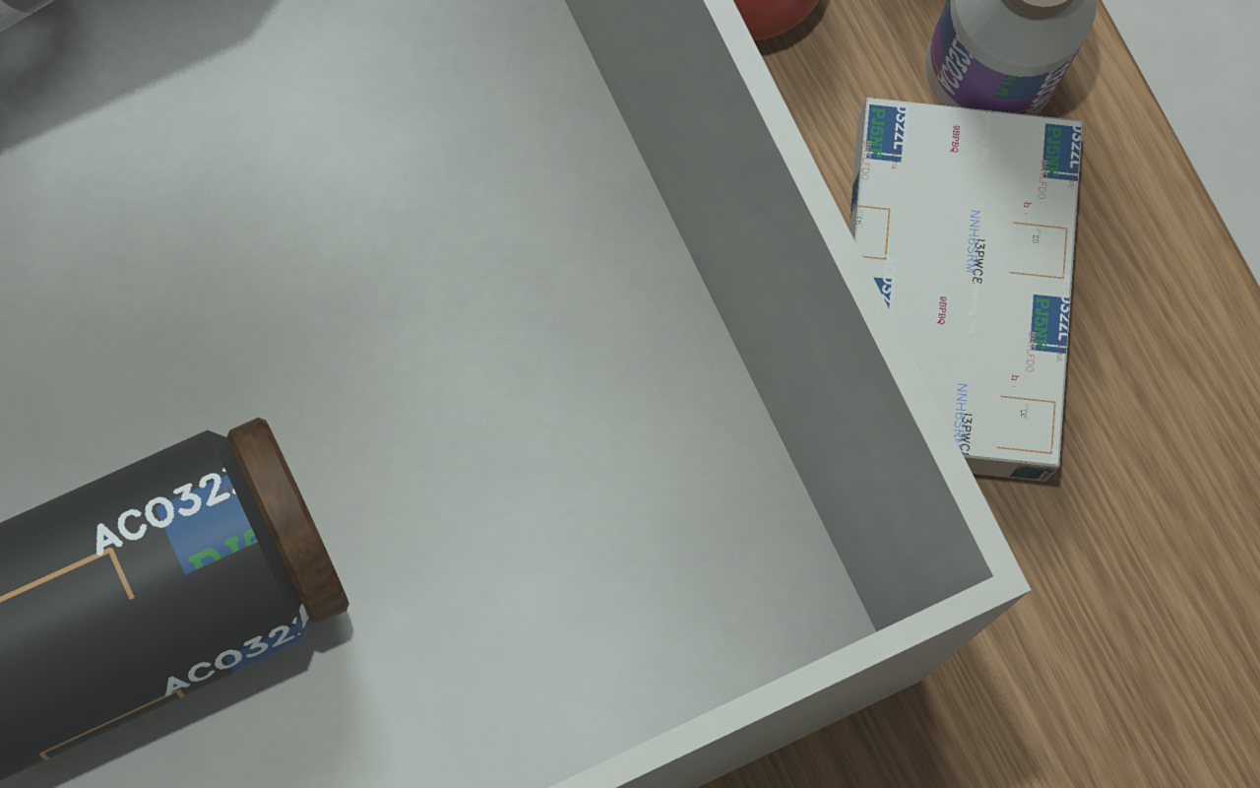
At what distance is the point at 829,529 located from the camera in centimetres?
106.7

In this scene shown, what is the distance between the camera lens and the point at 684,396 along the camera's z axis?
1.082 meters

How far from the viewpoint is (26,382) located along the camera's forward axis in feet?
3.518

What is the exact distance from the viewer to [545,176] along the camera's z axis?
1.098 metres

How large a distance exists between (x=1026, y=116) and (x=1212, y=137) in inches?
31.68

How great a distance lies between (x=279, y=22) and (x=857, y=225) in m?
0.234

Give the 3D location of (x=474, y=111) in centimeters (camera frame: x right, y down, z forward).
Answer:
(-5.9, -10.7, 110.2)

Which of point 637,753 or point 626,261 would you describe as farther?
point 626,261

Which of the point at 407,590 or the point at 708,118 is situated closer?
the point at 708,118

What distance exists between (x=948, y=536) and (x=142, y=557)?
27.7cm

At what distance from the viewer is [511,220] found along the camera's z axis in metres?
1.094

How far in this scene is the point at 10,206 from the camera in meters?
1.086

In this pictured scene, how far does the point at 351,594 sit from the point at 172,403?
0.320 ft

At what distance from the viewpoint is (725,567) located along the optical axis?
42.09 inches

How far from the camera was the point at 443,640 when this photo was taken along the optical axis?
1059mm

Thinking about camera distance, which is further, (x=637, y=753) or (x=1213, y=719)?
(x=1213, y=719)

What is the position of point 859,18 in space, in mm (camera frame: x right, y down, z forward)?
(89, -145, 1121)
